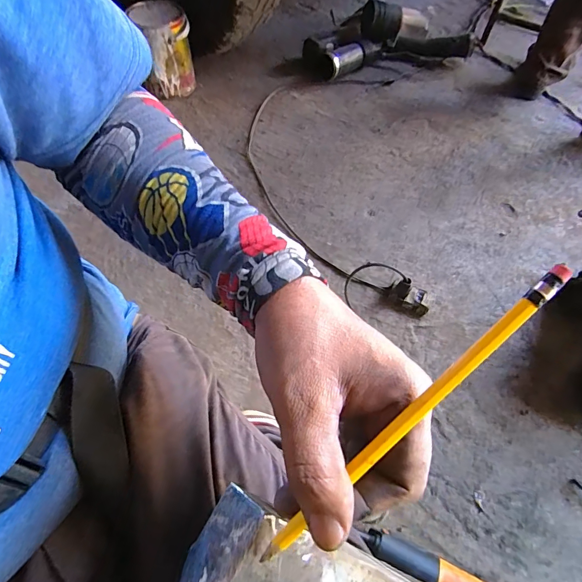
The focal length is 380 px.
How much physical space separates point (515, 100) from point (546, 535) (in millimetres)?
1256

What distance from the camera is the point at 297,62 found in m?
1.30

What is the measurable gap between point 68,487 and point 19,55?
0.25 meters

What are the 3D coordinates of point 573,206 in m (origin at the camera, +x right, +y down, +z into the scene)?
(0.743, -0.223, 1.014)

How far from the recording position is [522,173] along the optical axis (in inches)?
42.46

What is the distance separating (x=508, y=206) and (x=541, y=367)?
1.493ft

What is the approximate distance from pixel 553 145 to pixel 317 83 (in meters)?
0.76

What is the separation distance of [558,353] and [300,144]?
830 millimetres

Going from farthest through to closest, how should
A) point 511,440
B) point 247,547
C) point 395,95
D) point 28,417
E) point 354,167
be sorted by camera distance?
point 395,95
point 354,167
point 511,440
point 28,417
point 247,547

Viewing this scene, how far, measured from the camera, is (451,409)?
0.73m

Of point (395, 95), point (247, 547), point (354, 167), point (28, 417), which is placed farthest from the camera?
point (395, 95)

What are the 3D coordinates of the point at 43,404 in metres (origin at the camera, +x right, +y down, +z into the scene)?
(-0.147, 0.067, 0.223)

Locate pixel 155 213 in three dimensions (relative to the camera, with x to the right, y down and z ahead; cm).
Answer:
(-8.5, -4.8, 23.7)

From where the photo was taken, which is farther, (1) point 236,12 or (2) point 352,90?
(2) point 352,90

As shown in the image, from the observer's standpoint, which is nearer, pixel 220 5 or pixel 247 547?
pixel 247 547

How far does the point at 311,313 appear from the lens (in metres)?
0.18

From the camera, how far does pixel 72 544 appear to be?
0.843ft

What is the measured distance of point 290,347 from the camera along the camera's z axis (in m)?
0.17

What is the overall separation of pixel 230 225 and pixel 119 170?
0.292 feet

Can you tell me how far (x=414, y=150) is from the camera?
1120 mm

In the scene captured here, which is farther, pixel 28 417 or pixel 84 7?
pixel 28 417

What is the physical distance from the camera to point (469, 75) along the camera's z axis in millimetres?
1352

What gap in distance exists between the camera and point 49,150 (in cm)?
23.3
